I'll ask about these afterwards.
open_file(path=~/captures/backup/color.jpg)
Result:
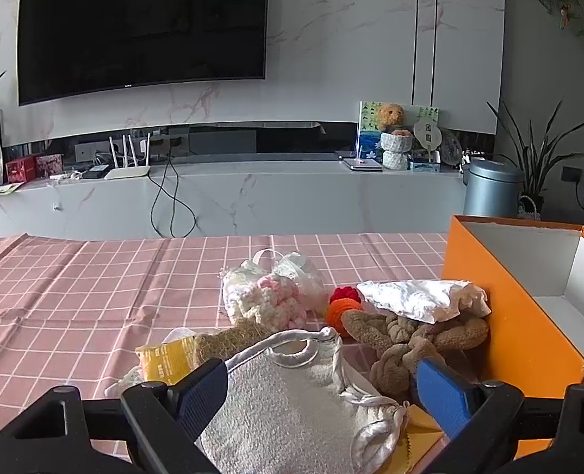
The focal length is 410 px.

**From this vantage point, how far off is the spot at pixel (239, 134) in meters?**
about 1.826 m

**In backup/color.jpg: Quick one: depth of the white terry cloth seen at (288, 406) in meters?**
about 0.264 m

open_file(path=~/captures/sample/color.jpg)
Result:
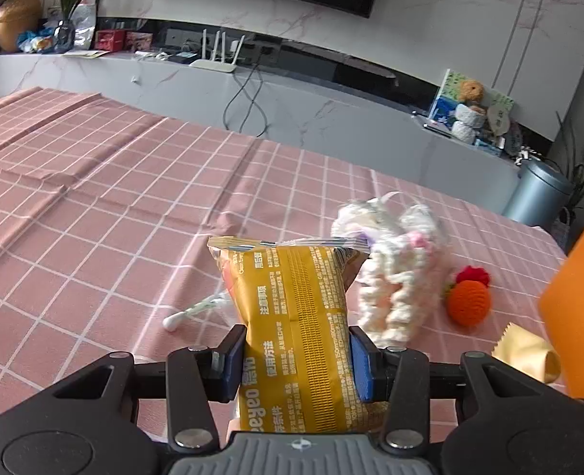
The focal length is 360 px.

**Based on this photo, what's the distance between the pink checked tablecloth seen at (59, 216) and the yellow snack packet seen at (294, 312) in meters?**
about 0.275 m

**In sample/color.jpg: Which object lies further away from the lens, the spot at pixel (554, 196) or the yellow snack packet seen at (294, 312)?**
the spot at pixel (554, 196)

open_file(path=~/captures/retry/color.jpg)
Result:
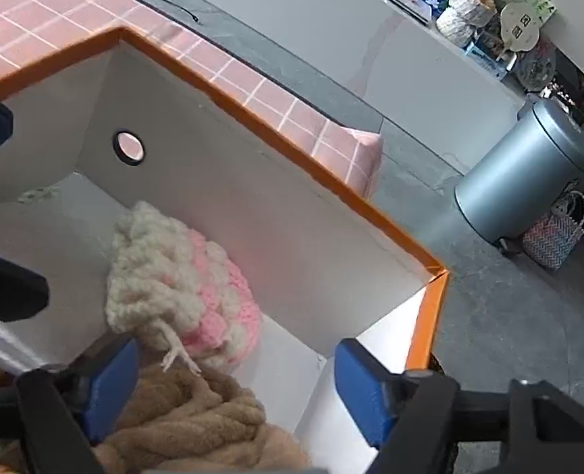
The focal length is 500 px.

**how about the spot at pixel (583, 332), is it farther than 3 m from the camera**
no

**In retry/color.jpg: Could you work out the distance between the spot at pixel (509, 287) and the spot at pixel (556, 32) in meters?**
about 0.836 m

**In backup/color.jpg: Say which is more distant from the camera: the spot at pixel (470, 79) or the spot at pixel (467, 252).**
the spot at pixel (470, 79)

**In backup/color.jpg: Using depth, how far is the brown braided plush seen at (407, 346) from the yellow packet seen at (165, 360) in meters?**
about 0.213 m

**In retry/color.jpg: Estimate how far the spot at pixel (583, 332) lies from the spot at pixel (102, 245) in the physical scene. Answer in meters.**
about 1.595 m

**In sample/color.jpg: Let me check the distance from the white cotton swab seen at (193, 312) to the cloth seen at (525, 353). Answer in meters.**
about 0.210 m

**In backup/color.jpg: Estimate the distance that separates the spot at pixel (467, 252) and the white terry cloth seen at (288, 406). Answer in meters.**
about 0.259 m

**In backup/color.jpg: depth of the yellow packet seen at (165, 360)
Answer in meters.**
about 0.335 m

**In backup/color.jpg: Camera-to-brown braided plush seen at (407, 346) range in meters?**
about 0.327 m

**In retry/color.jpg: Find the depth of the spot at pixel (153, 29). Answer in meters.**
about 0.453 m

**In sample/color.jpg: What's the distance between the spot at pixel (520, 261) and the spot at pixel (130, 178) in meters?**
about 0.524 m

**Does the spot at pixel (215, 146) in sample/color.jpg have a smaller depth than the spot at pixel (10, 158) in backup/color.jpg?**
yes

